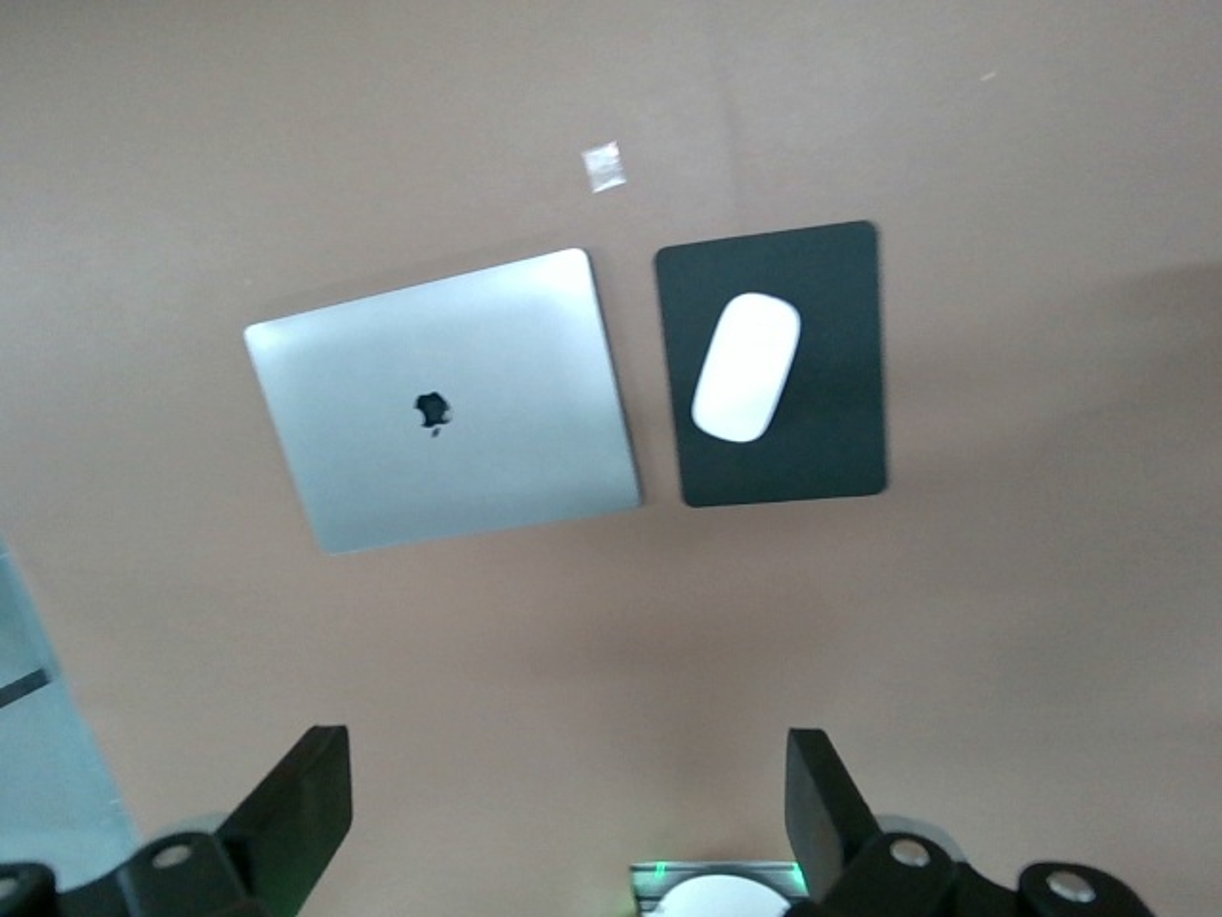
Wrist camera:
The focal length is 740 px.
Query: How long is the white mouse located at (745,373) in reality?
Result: 113 mm
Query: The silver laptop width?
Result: 207 mm
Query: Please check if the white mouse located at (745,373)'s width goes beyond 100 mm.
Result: no
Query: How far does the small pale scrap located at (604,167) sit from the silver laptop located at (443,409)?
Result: 227 mm
